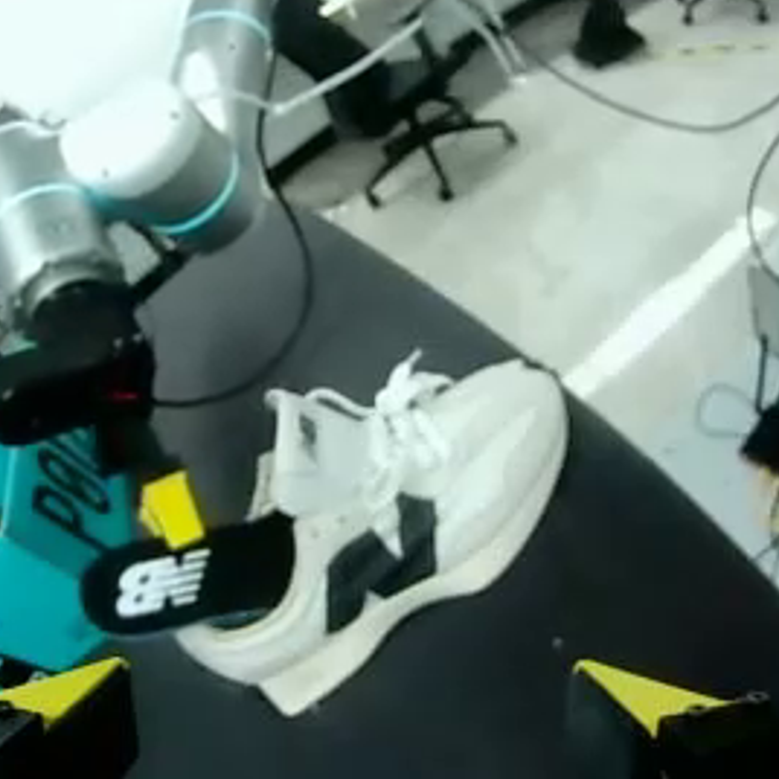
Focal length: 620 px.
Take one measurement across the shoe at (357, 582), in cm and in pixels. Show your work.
Actual size ≈ 23.4 cm
Edges: (312, 704), (436, 375)
Size in the image = √((436 − 312)² + (704 − 375)²) = 352 px
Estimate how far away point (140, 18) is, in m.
2.407
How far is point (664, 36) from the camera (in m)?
2.150
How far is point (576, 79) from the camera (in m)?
2.281
